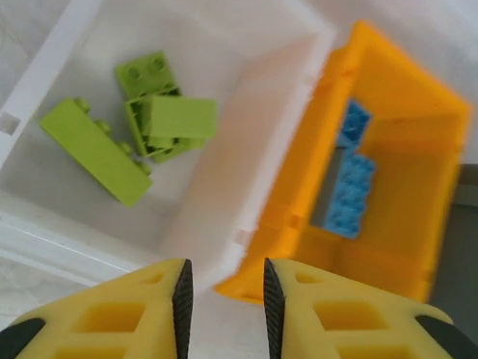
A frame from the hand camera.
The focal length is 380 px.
### Across the image, toward the orange bin at (x=294, y=182), which way does the longest lime brick at (x=96, y=151) need to go? Left or right?
Right

### The orange bin at (x=294, y=182) remains still. In the picture, must the smaller blue brick at (x=356, y=122) travel down or up to get to it?
Down

### Does the longest lime brick at (x=96, y=151) have a width smaller than 4 cm? (yes/no)
Yes

### The longest lime brick at (x=96, y=151) stays put; if you carried the long blue brick at (x=347, y=192) there, would you move it right or left across the image?
Left

### To get to the longest lime brick at (x=96, y=151), which way along the depth axis does the smaller blue brick at (x=356, y=122) move, closer to the camera or farther from it?
Closer

### What depth direction, closer to the camera or farther from it, takes the longest lime brick at (x=96, y=151) to the long blue brick at (x=347, y=192)?
Farther

### Keeping the longest lime brick at (x=96, y=151) where it is, which way must the smaller blue brick at (x=356, y=122) be moved to reach it, right or left?
Left

### Should the long blue brick at (x=347, y=192) go down or up in the frame in order to reach the smaller blue brick at (x=356, y=122)?
Up

